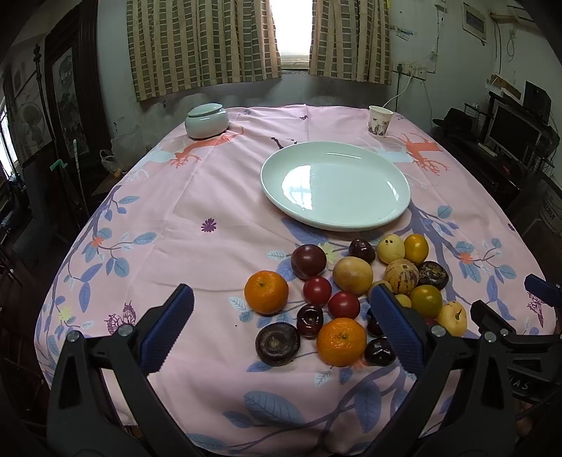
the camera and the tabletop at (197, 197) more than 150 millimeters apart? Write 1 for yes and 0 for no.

1

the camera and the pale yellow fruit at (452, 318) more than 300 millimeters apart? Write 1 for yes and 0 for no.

0

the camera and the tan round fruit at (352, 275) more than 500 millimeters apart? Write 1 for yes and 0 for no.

0

